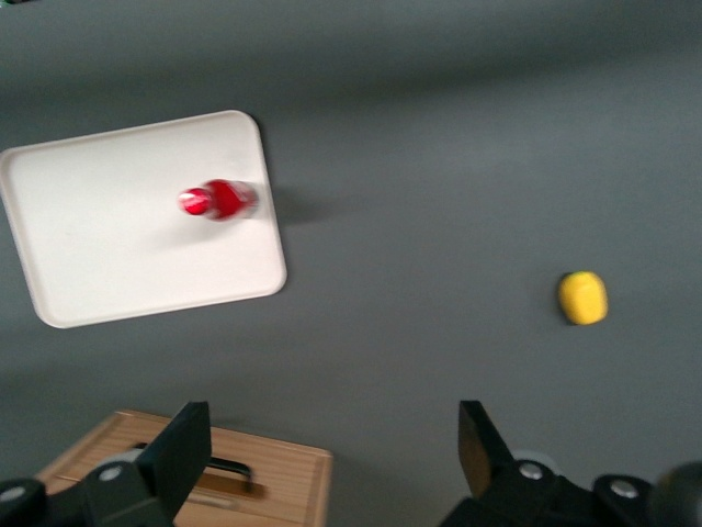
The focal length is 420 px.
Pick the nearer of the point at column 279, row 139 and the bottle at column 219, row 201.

It looks like the bottle at column 219, row 201 is nearer.

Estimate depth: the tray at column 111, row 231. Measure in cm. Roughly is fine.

62 centimetres or so.

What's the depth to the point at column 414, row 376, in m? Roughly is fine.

The point at column 414, row 376 sits about 0.66 metres away.

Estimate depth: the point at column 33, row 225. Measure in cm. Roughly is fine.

62 centimetres from the camera.

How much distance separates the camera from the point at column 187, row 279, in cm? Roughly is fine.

Estimated at 63 centimetres.

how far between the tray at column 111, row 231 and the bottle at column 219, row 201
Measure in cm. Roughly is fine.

Looks like 25 centimetres.

